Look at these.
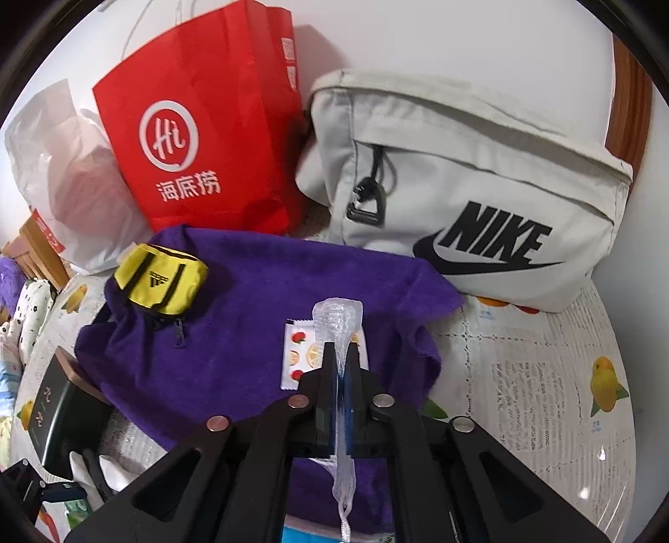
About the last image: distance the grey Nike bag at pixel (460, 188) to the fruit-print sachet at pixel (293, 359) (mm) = 180
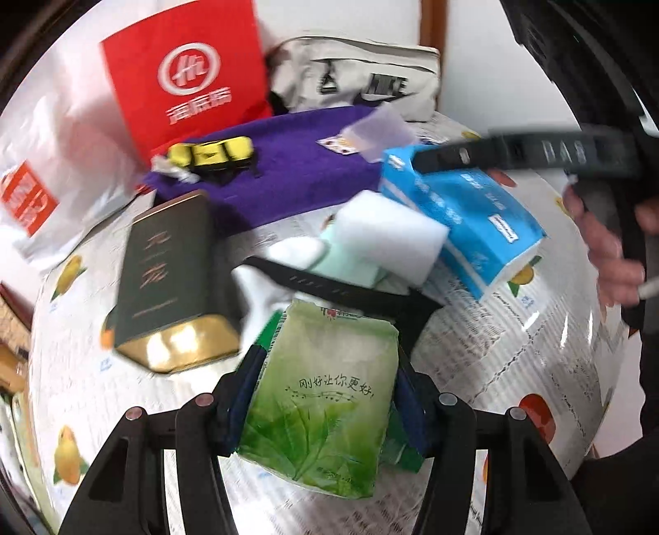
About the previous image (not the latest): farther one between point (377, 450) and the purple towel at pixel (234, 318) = purple towel at pixel (234, 318)
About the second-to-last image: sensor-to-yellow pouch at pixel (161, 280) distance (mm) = 223
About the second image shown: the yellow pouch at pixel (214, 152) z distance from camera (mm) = 274
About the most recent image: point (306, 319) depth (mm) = 99
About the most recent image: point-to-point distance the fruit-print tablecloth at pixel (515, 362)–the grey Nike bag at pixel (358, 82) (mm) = 437
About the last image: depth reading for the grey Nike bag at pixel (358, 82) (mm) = 314
